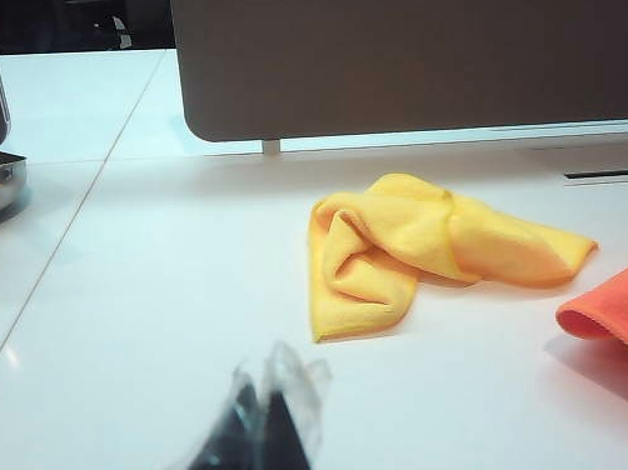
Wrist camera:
Along the approach axis, how far is the yellow cloth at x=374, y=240 ahead of the jaws (inches)? Just the number.
12.2
What lateral offset do the fingertips have to make up to be aligned with the yellow cloth (inches)?
right by 2.1
